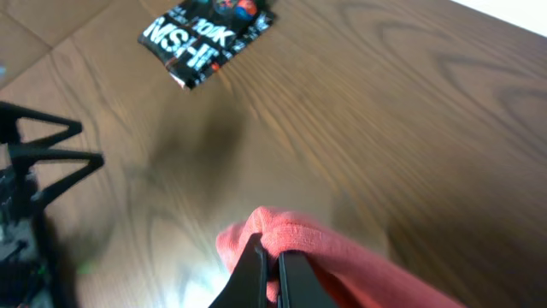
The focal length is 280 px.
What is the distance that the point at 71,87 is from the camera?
61.7 cm

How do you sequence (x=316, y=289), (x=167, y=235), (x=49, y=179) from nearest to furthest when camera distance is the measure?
1. (x=316, y=289)
2. (x=167, y=235)
3. (x=49, y=179)

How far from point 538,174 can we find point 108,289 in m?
0.56

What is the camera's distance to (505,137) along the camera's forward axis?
1.069 ft

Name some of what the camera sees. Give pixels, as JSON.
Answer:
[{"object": "orange-red T-shirt", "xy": [350, 256]}]

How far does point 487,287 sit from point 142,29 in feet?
2.45

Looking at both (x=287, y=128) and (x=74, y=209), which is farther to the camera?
(x=74, y=209)

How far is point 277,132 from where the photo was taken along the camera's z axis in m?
0.42

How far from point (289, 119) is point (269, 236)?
346mm

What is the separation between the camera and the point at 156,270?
38.3cm

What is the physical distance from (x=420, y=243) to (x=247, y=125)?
0.28 meters

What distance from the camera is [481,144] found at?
330 mm

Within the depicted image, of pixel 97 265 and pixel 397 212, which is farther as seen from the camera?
pixel 97 265

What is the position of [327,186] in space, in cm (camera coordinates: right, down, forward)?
(7.4, 4.5, 36.3)

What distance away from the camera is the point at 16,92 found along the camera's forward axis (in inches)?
26.42

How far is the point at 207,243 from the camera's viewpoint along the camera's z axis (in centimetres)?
37.9

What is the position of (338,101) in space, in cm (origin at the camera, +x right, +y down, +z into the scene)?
(10.0, -7.6, 40.9)

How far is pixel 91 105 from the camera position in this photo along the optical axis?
0.57m
